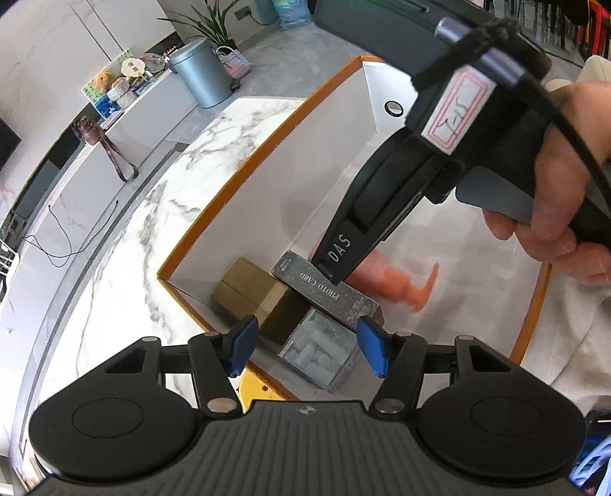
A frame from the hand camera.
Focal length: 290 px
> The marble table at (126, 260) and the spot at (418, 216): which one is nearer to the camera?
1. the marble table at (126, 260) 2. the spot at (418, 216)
2. the spot at (418, 216)
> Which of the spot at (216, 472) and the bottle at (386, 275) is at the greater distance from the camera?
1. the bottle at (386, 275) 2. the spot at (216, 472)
1. the bottle at (386, 275)
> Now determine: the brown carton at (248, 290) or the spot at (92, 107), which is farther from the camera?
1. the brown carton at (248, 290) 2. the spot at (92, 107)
2. the spot at (92, 107)
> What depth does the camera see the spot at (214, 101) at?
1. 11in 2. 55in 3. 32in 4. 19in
2. 55in
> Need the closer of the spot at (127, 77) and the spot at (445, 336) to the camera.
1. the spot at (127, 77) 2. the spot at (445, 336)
2. the spot at (445, 336)
